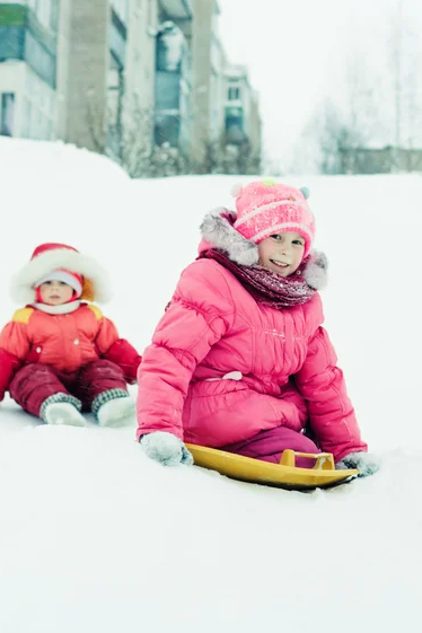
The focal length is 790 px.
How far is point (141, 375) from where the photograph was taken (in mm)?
2269

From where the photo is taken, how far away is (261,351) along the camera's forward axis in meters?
2.40

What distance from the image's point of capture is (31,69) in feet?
52.3

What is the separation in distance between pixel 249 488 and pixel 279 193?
95 cm

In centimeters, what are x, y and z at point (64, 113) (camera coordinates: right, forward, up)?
(-356, 1926, 495)

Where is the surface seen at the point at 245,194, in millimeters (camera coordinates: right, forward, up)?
(114, 2612, 402)

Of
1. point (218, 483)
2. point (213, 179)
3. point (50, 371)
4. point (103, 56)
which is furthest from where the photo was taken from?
point (103, 56)

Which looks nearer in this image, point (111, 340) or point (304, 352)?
point (304, 352)

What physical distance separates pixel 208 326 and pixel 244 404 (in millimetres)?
257

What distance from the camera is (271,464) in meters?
2.09

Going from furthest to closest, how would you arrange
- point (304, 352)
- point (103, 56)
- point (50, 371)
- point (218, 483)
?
point (103, 56)
point (50, 371)
point (304, 352)
point (218, 483)

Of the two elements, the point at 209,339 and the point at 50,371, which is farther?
the point at 50,371

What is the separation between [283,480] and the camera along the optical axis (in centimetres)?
218

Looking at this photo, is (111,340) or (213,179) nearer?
(111,340)

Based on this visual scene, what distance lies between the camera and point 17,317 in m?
3.86

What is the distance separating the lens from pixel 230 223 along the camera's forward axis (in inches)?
102

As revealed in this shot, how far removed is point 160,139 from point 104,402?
22.7 m

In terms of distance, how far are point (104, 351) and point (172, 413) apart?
1.95 meters

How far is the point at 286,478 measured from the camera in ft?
7.11

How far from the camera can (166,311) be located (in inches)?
93.3

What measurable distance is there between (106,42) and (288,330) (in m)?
19.1

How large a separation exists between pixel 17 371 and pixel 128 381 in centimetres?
57

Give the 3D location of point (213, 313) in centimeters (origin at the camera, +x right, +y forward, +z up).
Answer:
(1, 234, 1)
